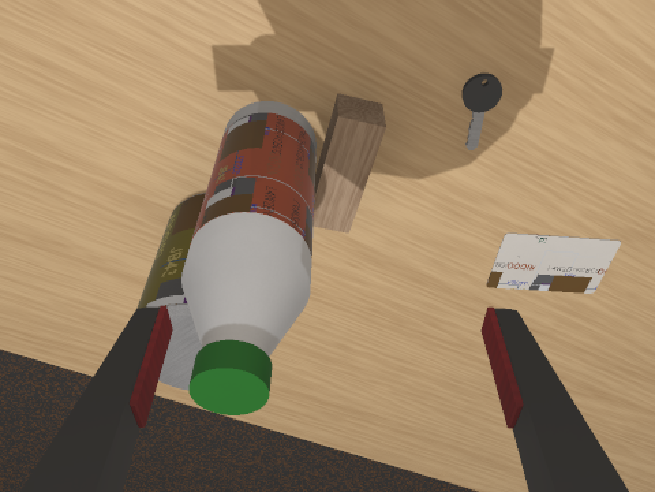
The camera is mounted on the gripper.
What depth would a depth sensor at the camera report for the bottle near (x=250, y=254)?

229 mm.

What's the straight distance from the key near (x=479, y=103) over to the block near (x=347, y=160)?

85 mm.

For this image, determine the depth of the block near (x=347, y=160).

322 mm.

Say the depth of the key near (x=479, y=103).

325 mm.

How far is the card near (x=551, y=263) from me, looking through this camera?

411 mm.

Looking at this photo, what's the depth of the point at (x=67, y=105)?

332 mm.

